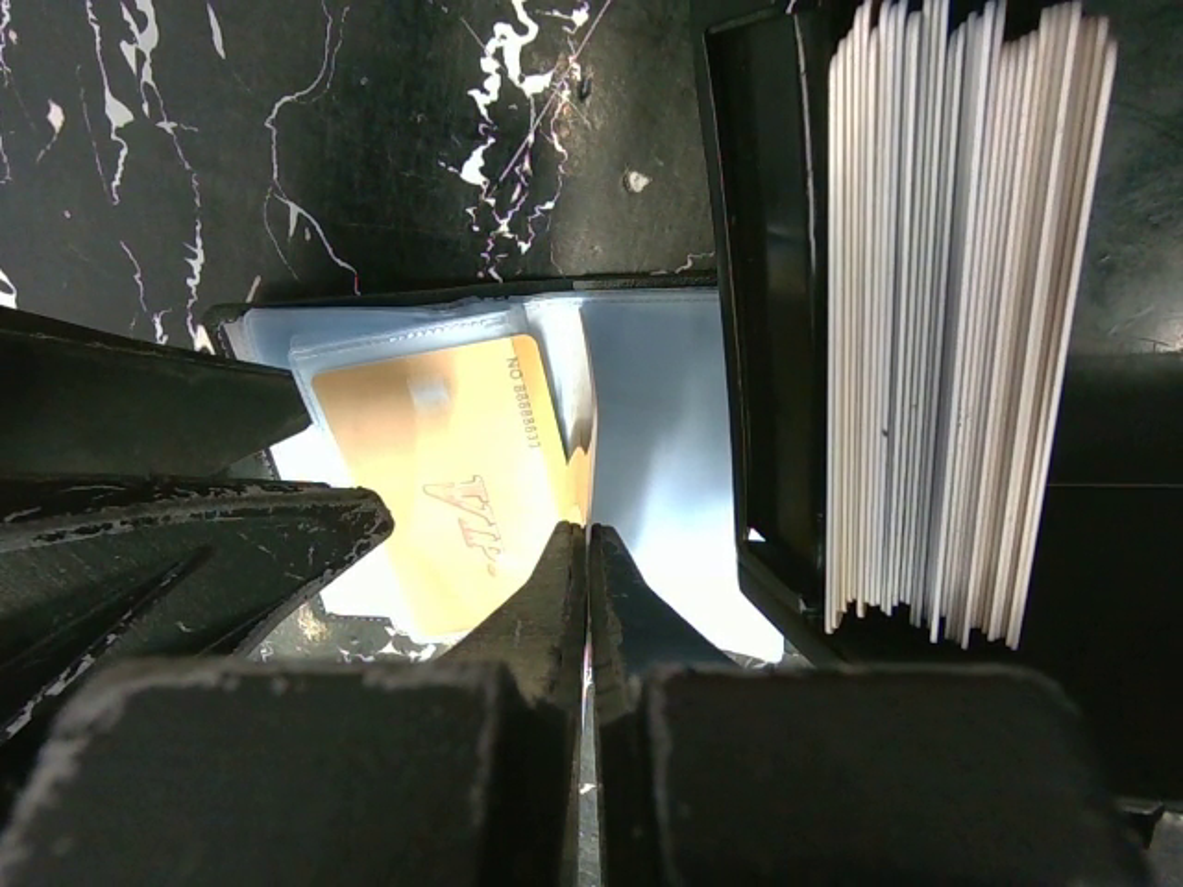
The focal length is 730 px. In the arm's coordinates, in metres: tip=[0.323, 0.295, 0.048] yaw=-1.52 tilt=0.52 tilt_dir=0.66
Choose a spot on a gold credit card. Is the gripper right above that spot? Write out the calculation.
Gold credit card: pixel (450, 433)
Where the gripper would land: (633, 474)
Error right in the picture ~ -0.042 m
Error up in the picture ~ 0.011 m
Picture right, in the arm's axes = (cos(yaw), sin(yaw)) = (cos(-1.52), sin(-1.52)) = (0.051, -0.999)
Picture up, in the arm's axes = (-sin(yaw), cos(yaw)) = (0.999, 0.051)
Move = error right * picture right + error up * picture up = -0.042 * (0.051, -0.999) + 0.011 * (0.999, 0.051) = (0.009, 0.043) m
Goal = tip + move = (0.323, 0.295) + (0.009, 0.043) = (0.332, 0.338) m
Length of the move = sqrt(0.009**2 + 0.043**2) = 0.044 m
Lined up (within 0.02 m)? 0.044 >= 0.02, so no
